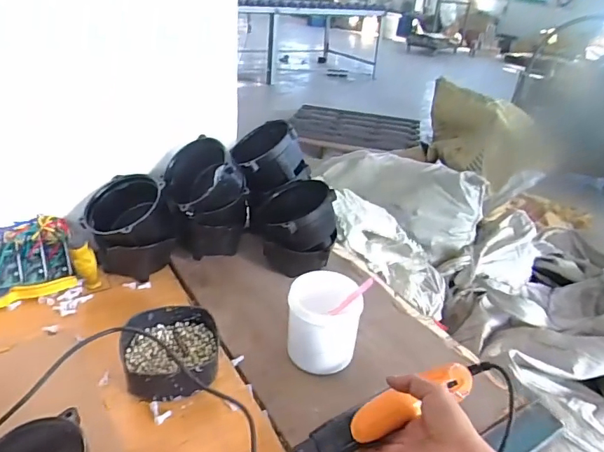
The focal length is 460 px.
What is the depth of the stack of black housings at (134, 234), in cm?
75.7
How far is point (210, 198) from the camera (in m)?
0.735
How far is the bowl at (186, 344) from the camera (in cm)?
60.1
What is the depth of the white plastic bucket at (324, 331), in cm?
61.2
